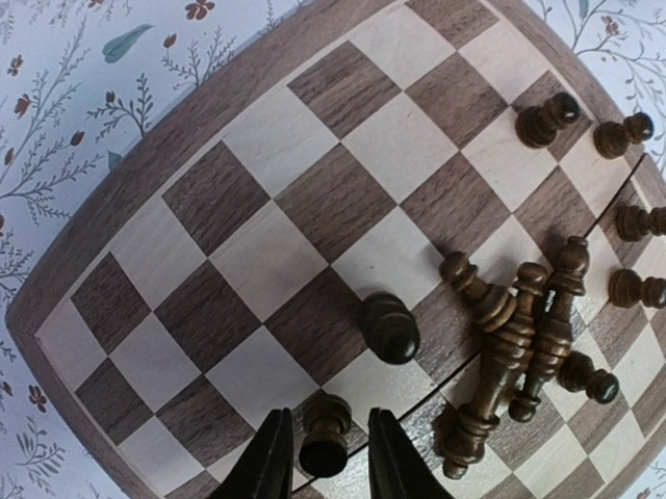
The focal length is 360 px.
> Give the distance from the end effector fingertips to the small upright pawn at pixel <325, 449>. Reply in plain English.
Distance is 1.0 centimeters.
